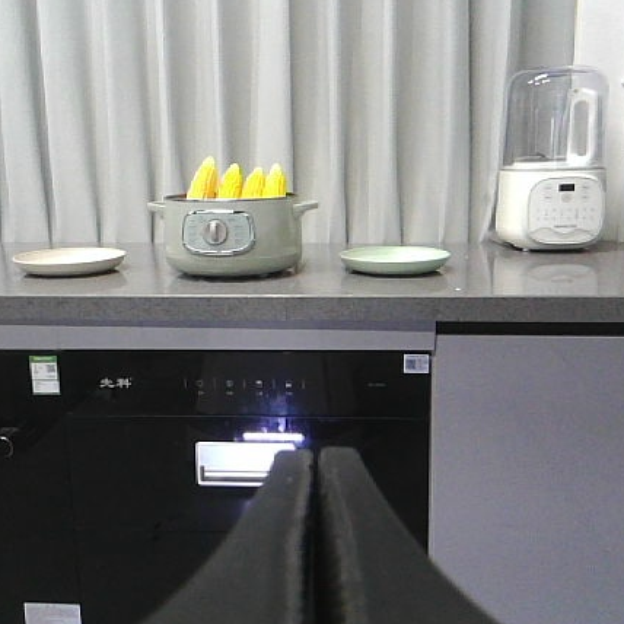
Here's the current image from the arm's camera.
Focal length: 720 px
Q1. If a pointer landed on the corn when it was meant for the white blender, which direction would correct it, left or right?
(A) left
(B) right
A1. (B) right

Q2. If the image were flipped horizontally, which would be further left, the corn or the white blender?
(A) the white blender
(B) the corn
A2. (A) the white blender

